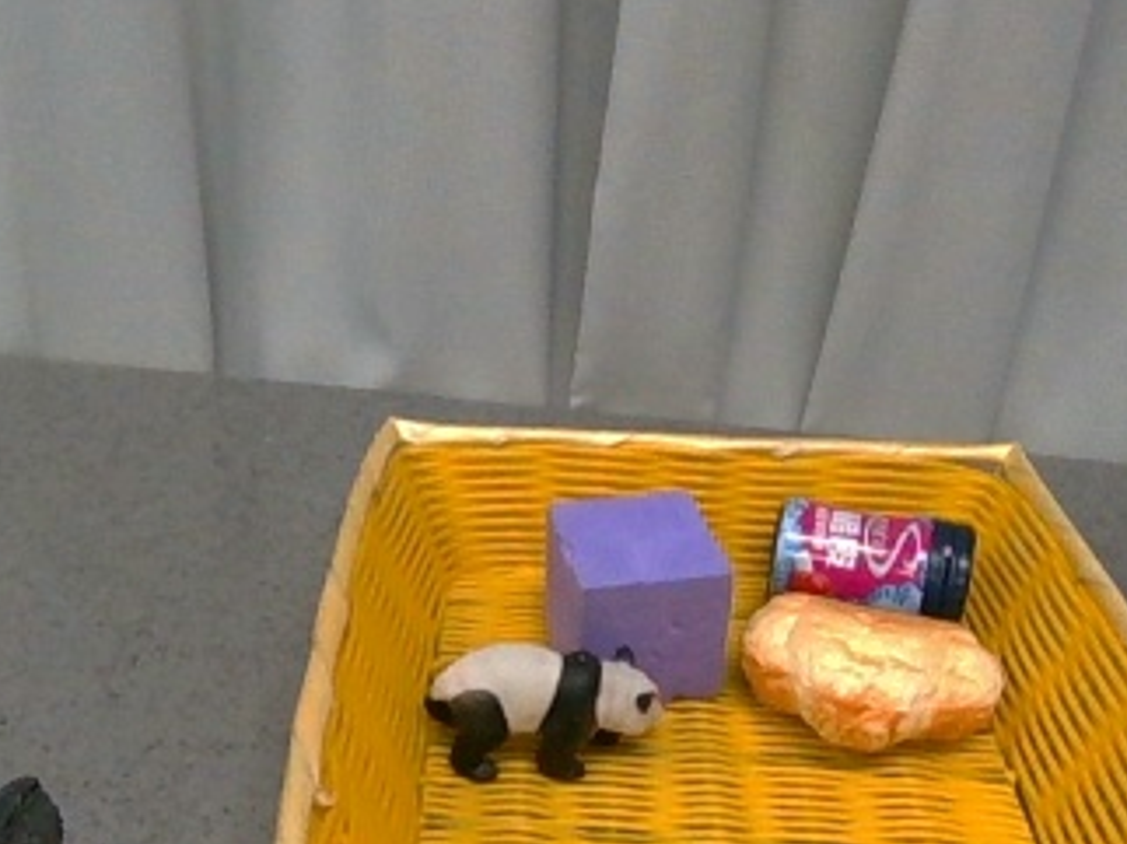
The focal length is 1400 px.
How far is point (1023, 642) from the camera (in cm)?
53.9
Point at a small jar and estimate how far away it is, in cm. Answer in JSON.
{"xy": [890, 562], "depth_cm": 55.3}
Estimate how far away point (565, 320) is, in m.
0.742
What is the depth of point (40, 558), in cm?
61.7
